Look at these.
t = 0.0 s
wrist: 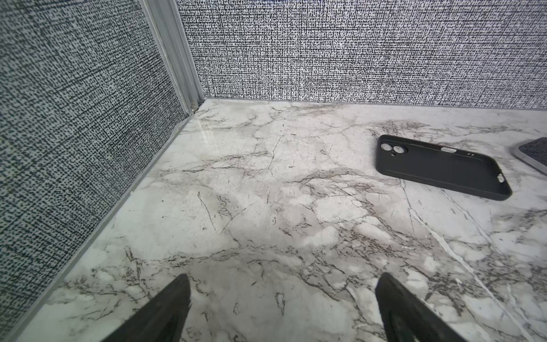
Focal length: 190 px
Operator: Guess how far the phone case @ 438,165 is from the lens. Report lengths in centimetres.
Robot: 26.6
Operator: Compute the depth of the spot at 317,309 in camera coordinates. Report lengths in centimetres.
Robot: 16.2
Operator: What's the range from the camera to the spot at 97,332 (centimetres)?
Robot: 15.6
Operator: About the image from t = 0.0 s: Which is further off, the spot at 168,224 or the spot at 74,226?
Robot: spot at 74,226
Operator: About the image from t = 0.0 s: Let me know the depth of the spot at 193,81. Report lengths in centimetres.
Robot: 42.7
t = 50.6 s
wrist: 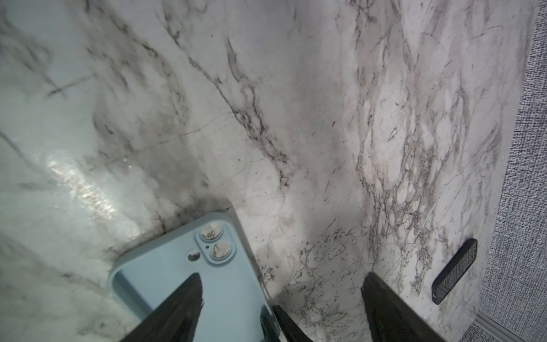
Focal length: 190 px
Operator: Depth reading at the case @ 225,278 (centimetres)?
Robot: 15.1
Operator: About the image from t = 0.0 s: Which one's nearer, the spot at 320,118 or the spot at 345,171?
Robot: spot at 345,171
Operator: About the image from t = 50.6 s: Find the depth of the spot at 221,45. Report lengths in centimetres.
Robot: 11.0
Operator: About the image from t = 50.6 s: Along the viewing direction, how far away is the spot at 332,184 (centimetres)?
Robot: 18.0
